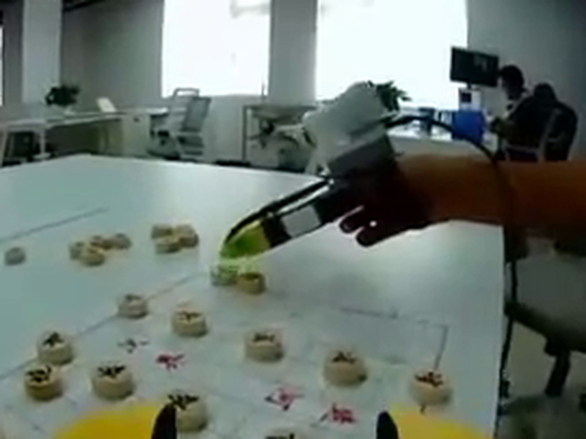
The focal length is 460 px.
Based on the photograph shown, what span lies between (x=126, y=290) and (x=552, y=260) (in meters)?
1.11

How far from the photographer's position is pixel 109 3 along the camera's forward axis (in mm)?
5879

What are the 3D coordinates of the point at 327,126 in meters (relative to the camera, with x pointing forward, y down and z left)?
(0.403, -0.083, -0.032)

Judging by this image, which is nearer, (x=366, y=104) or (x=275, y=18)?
(x=366, y=104)

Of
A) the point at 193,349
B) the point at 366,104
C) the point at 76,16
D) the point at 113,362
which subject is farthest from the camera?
the point at 76,16

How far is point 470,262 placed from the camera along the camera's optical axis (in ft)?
1.64

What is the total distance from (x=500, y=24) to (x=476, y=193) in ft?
14.68

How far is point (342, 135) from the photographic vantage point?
399 millimetres

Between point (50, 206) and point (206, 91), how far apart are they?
16.998ft

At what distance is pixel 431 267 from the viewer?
48.3 centimetres

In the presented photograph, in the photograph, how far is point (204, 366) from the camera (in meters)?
0.29

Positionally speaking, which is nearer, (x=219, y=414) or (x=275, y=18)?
(x=219, y=414)

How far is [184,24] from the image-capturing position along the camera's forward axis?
555.0cm

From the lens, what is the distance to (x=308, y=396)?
26.6 cm

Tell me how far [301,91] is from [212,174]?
165.79 inches

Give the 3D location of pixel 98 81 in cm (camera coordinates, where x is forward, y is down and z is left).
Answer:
(617.6, -206.6, 290.1)

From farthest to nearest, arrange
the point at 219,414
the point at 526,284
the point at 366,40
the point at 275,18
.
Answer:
the point at 275,18 → the point at 366,40 → the point at 526,284 → the point at 219,414

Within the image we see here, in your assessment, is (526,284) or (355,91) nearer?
(355,91)

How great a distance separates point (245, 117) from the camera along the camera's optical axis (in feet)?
16.37

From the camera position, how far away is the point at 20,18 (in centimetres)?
527.8

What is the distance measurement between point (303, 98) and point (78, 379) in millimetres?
4932

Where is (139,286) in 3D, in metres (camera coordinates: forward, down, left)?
(0.413, 0.065, 0.145)

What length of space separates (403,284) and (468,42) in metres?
4.46
